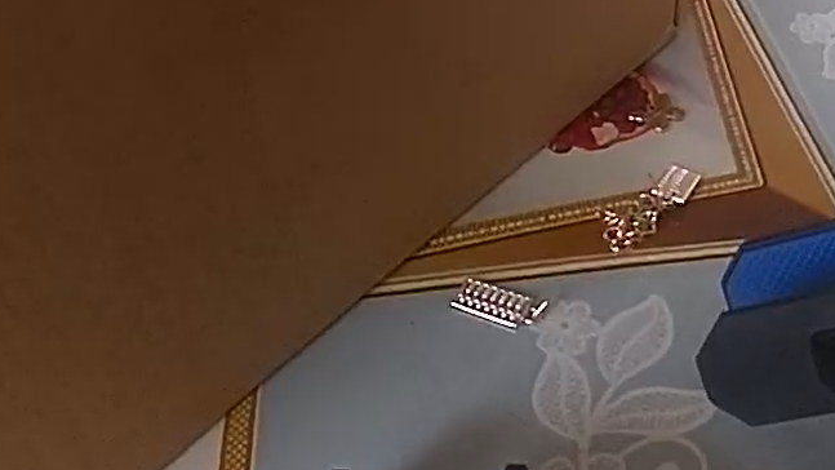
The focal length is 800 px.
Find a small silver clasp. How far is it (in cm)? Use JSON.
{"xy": [500, 302], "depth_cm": 15.5}
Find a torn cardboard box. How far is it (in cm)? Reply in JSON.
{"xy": [54, 164], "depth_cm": 9.0}
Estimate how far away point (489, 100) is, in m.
0.156
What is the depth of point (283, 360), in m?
0.149
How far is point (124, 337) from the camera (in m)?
0.115
